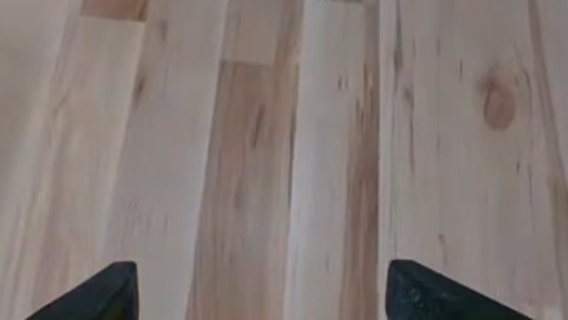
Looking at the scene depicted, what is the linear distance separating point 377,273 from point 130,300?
213 millimetres

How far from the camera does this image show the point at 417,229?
0.992 feet

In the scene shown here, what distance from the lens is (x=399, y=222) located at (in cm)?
30.3

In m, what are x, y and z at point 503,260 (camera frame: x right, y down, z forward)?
(0.107, 0.050, 0.302)

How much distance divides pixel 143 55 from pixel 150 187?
0.262 feet

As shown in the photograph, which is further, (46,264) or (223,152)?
(223,152)

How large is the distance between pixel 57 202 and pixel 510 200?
23.0 cm

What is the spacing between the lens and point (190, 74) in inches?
12.77

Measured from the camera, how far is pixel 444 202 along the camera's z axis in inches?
12.25

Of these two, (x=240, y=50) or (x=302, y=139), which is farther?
(x=240, y=50)

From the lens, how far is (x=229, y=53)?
0.334 meters

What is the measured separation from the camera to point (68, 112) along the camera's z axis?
0.304 m

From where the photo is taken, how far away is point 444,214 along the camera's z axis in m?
0.308

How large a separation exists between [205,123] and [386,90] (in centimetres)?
10.2

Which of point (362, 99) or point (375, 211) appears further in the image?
point (362, 99)

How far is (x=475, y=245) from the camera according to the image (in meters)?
0.303

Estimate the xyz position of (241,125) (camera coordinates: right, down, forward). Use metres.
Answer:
(-0.023, -0.018, 0.315)

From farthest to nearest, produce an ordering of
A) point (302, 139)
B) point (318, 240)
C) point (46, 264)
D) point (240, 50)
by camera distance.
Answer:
point (240, 50), point (302, 139), point (318, 240), point (46, 264)

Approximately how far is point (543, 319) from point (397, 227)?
0.260 feet

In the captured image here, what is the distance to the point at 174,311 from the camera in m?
0.267

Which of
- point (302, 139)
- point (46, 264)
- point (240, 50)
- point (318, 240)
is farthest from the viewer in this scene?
point (240, 50)

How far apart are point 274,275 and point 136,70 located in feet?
0.443

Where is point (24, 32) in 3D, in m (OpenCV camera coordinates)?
(-0.146, -0.072, 0.322)
